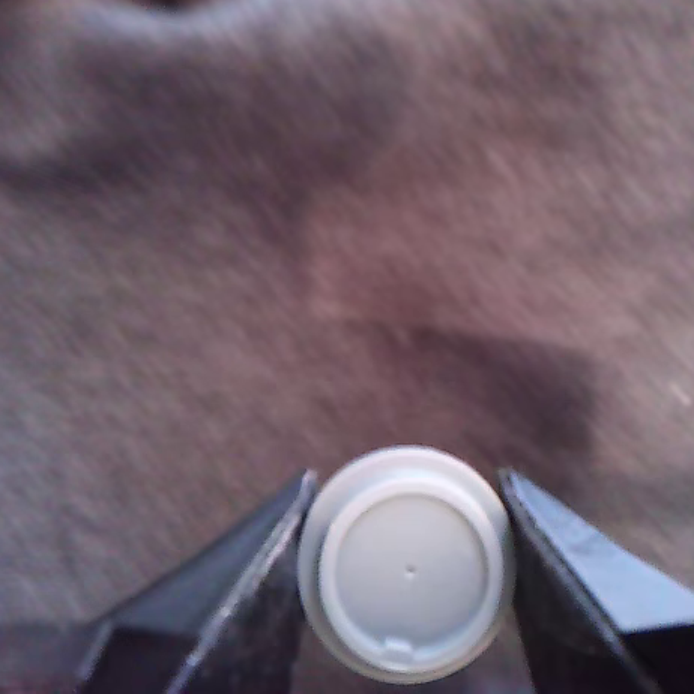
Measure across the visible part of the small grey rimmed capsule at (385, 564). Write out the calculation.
Actual size ≈ 3.3 cm
Edge pixels: (299, 564), (512, 564)
Size in pixels = 512 - 299 = 213 px
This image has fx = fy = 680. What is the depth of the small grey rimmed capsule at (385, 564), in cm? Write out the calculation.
Depth = focal length * actual size / size in pixels = 680 * 3.3 / 213 = 10.5 cm
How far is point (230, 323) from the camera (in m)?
0.142
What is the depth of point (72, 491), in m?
0.138
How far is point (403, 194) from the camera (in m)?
0.145
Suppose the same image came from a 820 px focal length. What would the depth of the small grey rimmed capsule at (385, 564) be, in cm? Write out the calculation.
Depth = focal length * actual size / size in pixels = 820 * 3.3 / 213 = 12.7 cm
